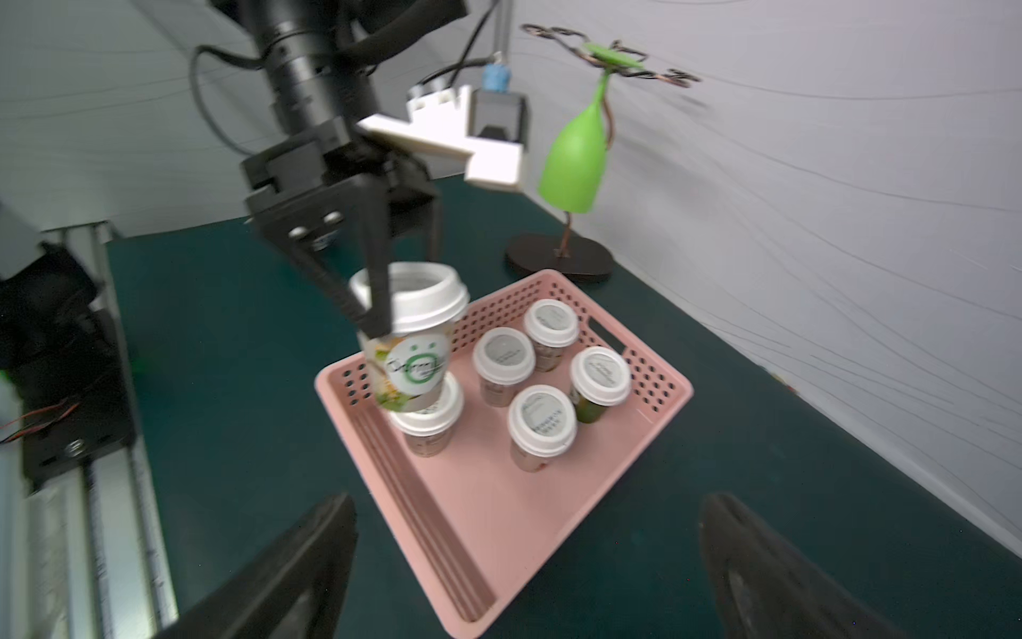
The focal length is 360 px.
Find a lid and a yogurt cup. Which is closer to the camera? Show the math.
Lid: at (541, 414), depth: about 37.9 cm
Yogurt cup: at (502, 355), depth: about 42.2 cm
Comparison: 37.9 < 42.2
Closer to the camera: lid
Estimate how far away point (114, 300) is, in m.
0.46
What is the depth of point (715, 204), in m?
0.60
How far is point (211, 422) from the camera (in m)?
0.38
